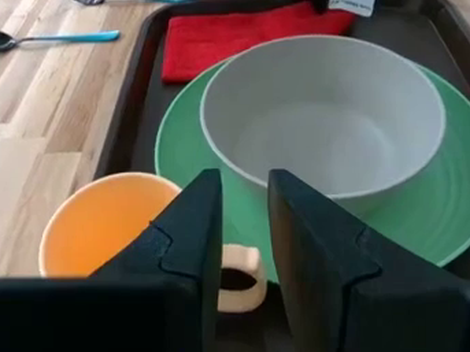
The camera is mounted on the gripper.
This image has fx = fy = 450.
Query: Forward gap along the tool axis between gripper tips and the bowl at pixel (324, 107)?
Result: 27.6 centimeters
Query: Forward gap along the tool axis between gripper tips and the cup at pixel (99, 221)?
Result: 13.0 centimeters
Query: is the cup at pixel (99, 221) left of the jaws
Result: yes
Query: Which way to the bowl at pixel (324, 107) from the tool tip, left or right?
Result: right
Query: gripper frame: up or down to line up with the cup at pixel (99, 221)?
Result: down
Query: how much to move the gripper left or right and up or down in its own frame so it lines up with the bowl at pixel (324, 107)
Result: right by 9.0 centimeters, then down by 7.1 centimeters
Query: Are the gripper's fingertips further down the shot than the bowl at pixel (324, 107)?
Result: yes
